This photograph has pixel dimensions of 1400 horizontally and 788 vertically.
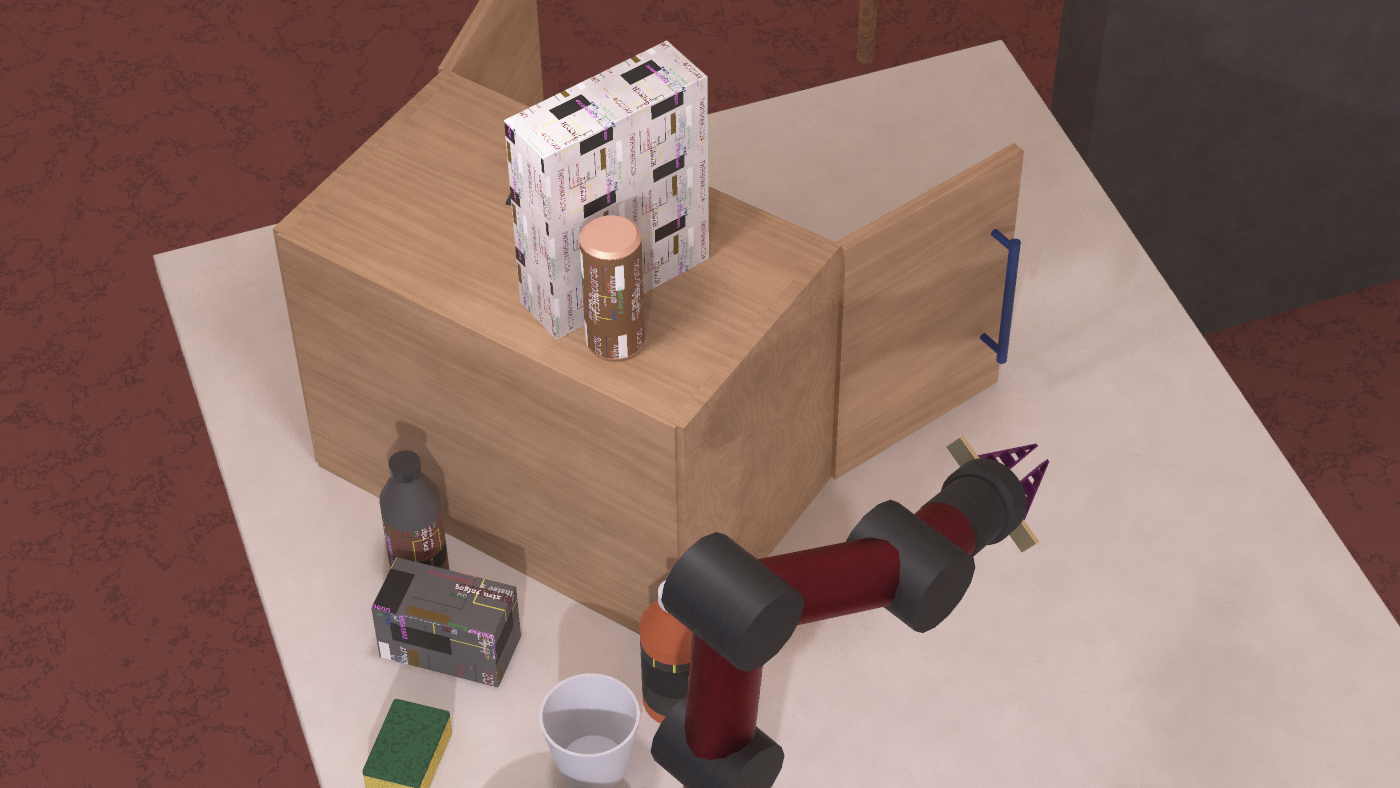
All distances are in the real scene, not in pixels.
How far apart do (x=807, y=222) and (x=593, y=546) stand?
0.591 meters

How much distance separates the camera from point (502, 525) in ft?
8.265

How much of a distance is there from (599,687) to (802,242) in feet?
1.478

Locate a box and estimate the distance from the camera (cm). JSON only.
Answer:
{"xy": [608, 169], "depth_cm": 220.6}

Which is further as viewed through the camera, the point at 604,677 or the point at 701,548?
the point at 604,677

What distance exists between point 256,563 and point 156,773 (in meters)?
0.873

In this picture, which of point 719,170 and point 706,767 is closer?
point 706,767

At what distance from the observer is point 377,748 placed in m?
2.382

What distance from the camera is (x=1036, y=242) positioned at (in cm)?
285.8

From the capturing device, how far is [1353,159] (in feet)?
11.990

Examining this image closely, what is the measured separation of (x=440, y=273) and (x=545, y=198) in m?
0.222

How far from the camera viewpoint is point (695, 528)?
236.4cm

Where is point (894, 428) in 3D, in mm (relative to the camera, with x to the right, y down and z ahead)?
(198, 35, 2642)

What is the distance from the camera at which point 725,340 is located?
2.309 metres

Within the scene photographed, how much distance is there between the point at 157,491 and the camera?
143.78 inches

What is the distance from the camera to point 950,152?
2.955 m

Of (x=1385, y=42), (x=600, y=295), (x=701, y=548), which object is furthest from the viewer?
(x=1385, y=42)

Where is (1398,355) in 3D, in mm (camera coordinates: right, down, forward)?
(1025, -56, 3803)
